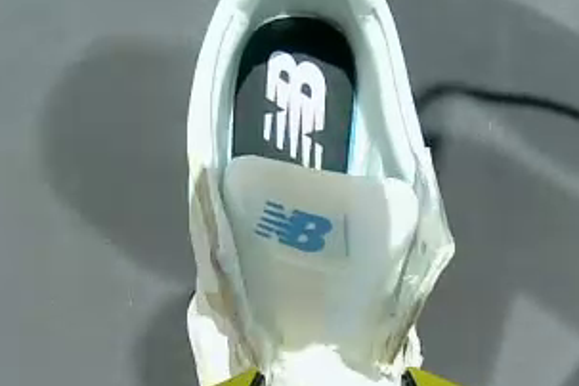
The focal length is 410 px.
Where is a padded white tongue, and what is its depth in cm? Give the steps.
Pixel: (352, 243)
Edges: (295, 349), (325, 173)
Apparent size = √((325 - 295)² + (349 - 173)²) = 179 px
True size ≈ 5.9 cm
Depth = focal length · true size / apparent size = 410 · 5.9 / 179 = 13.5 cm
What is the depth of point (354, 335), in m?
0.132
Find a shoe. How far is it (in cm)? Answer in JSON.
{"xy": [318, 226], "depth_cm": 13.0}
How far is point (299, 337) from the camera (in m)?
0.132
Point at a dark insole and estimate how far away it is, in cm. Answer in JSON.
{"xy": [293, 111], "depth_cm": 18.5}
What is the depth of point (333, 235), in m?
0.130
